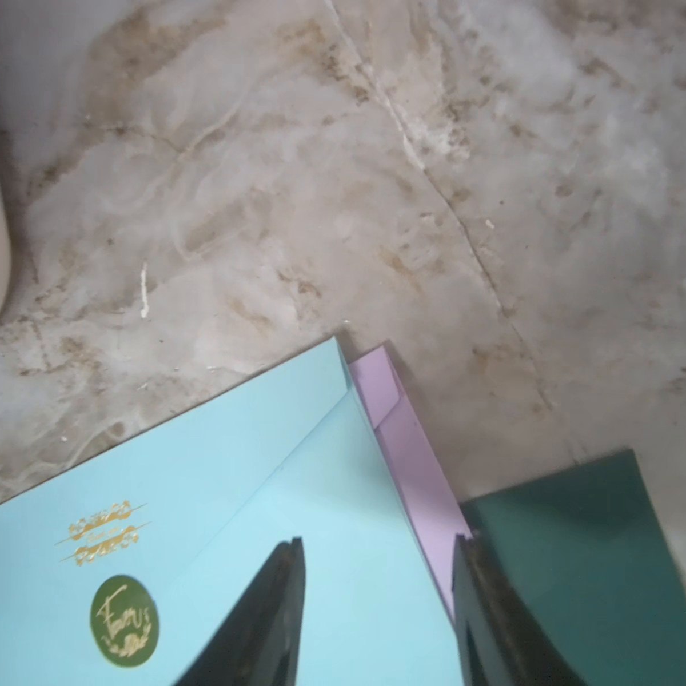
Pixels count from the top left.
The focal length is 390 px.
| three-part TCP move to the round seal | Left 10.1 centimeters, down 6.7 centimeters, forward 2.8 centimeters |
